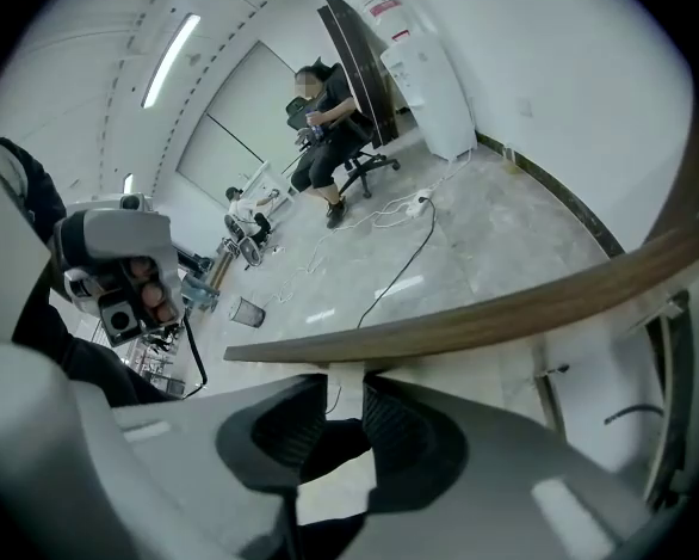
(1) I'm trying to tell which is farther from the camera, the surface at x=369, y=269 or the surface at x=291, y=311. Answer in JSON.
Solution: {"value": "surface at x=291, y=311"}
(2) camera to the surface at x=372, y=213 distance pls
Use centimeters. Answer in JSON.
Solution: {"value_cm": 134}
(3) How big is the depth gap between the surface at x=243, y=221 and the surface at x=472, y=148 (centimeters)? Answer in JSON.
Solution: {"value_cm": 125}
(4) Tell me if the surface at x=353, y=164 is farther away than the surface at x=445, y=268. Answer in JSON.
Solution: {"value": true}
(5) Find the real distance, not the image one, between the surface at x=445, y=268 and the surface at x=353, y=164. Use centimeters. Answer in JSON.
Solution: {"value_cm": 136}
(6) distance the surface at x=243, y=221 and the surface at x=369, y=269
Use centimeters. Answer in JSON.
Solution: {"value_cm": 214}
